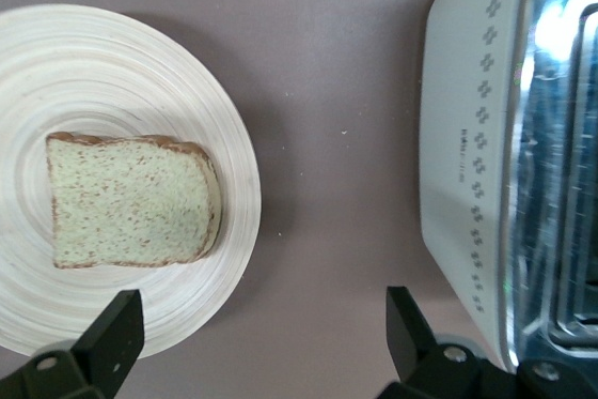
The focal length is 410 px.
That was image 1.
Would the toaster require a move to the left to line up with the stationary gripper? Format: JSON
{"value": true}
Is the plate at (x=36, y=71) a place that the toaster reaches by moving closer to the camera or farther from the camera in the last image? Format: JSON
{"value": "farther"}
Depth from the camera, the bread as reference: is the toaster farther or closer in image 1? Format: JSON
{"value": "closer"}
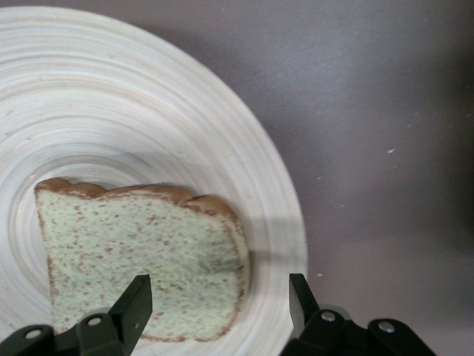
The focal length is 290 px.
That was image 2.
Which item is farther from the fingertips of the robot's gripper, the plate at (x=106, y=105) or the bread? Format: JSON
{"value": "plate"}
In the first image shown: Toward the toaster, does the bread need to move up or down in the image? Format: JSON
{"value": "up"}
